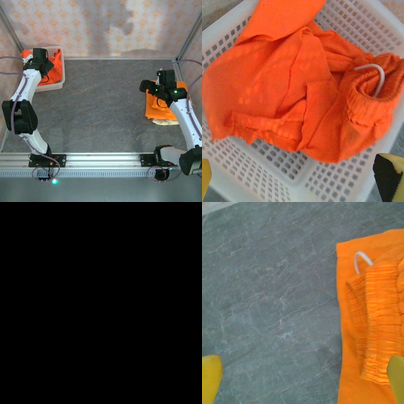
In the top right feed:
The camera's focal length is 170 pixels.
Prompt: How much do I need to move up or down, in my own frame, to center the gripper on the white drawstring at [382, 77] in cm? Answer in JSON. Use signs: + is up.
Response: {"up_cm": 0.3}

Prompt: Test item: indicate whether the white drawstring at [382, 77] is located left or right of the gripper. Answer in JSON.
Response: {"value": "right"}

Prompt: Estimate how much forward motion is left before the fingertips draw even with the white drawstring at [382, 77]. Report lengths in cm. Answer in JSON.
Response: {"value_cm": 15.0}

